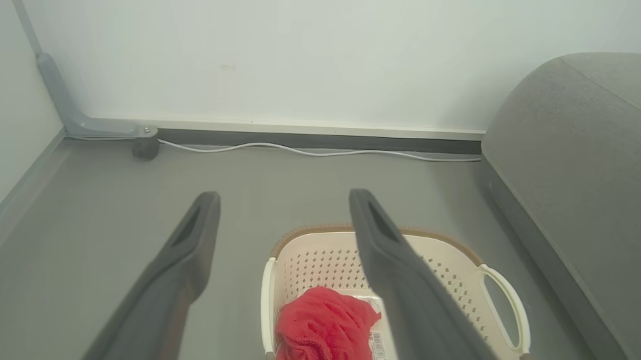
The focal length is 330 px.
Tell me the distance from the viewpoint to the surface at 263,46.
A. 0.40 m
B. 0.69 m
C. 1.17 m
D. 2.01 m
Answer: B.
If you stretched a string from the surface at 102,227 straight to the surface at 496,85, how long would it be?
A. 0.29 m
B. 0.95 m
C. 1.70 m
D. 0.53 m
Answer: B.
From the viewpoint of this shot, is the surface at 102,227 under 1.1 m away?
A. No
B. Yes
Answer: B.
I want to know how far the surface at 496,85 is from the camera.
A. 0.41 m
B. 3.17 m
C. 1.60 m
D. 0.81 m
Answer: D.
Is the surface at 263,153 less than 0.4 m from the camera?
A. No
B. Yes
Answer: A.
Looking at this photo, what's the depth of the surface at 257,178?
A. 1.10 m
B. 0.54 m
C. 0.77 m
Answer: C.
